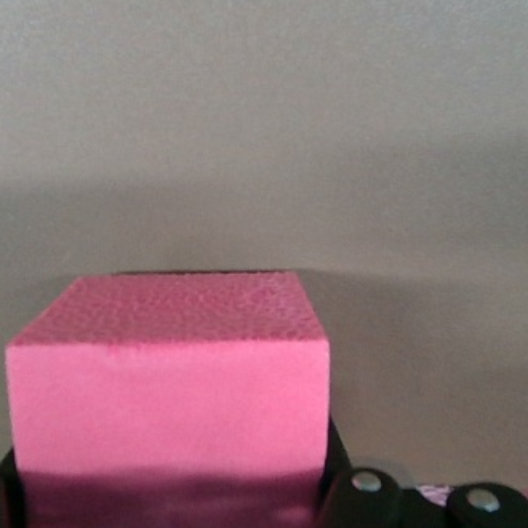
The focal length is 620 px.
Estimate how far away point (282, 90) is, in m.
0.173
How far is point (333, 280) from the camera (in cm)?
18.2
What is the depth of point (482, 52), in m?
0.167
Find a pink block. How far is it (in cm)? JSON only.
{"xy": [170, 394], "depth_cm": 11.1}
